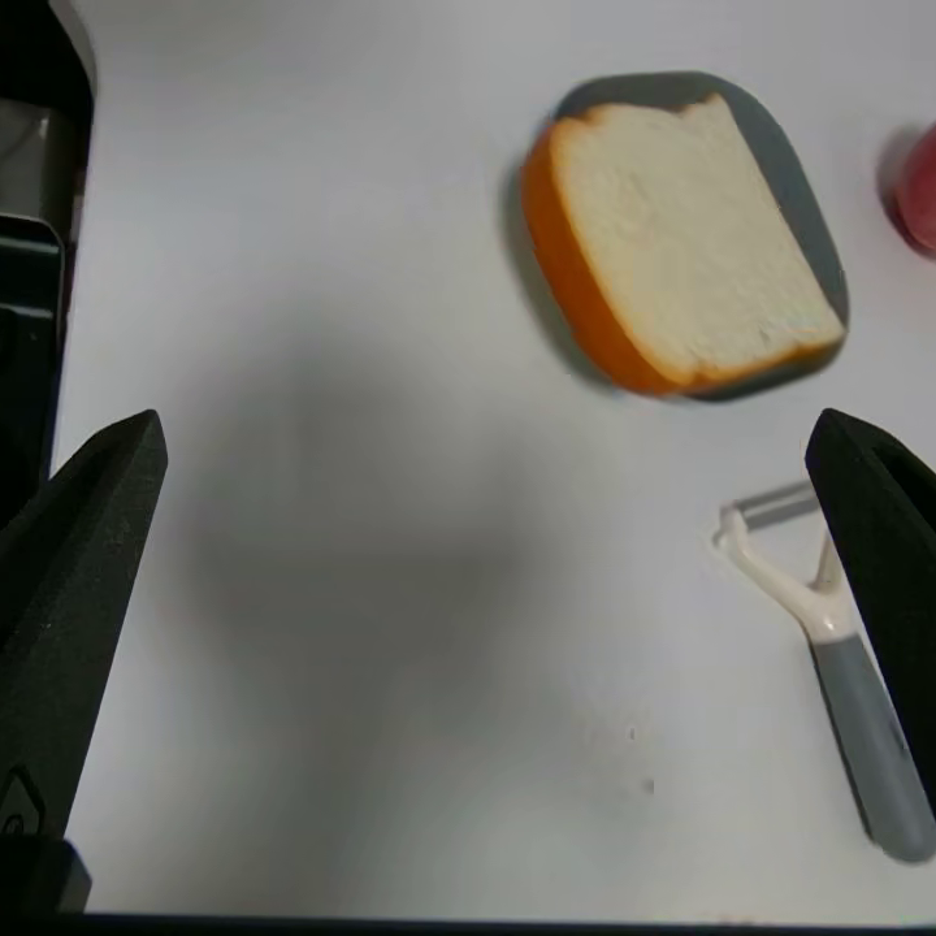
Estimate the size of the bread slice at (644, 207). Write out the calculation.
Actual size ≈ 11.3 cm
Endpoints: (592, 109), (736, 381)
Size in the image = sqrt((736 - 592)^2 + (381 - 109)^2) = 308 px
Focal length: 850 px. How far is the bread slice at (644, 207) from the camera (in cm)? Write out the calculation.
Depth = focal length * actual size / size in the image = 850 * 11.3 / 308 = 31.2 cm
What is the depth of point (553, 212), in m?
0.302
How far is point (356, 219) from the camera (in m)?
0.301
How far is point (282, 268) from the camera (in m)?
0.284
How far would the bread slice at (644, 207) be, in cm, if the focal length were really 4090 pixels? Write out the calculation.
Depth = focal length * actual size / size in the image = 4090 * 11.3 / 308 = 150.1 cm
